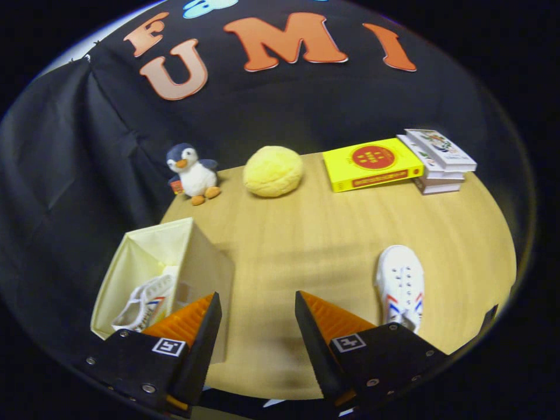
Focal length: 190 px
1. If I flick the yellow book sideways toward whichever left-or-right border of the image is farthest, does it go left or right?
A) left
B) right
A) left
2. If the photo were rotated 90 degrees clockwise, which would be further right: the toy penguin or the white shoe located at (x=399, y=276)?
A) the toy penguin
B) the white shoe
A) the toy penguin
3. Suppose a depth sensor's output is colored so far things are bright and near things are dark. Which of the yellow book or the white shoe shows up darker?
A) the yellow book
B) the white shoe
B) the white shoe
4. If the picture were reflected across its vertical centre line, is the white shoe then to the left or right of the toy penguin?
A) left
B) right
A) left
5. If someone looks at this photo as it is, which side, right or left, should they search for the white shoe?
A) left
B) right
B) right
6. Between the toy penguin and the yellow book, which would max() with key set to pixel x return, the toy penguin or the yellow book?
A) the toy penguin
B) the yellow book
B) the yellow book
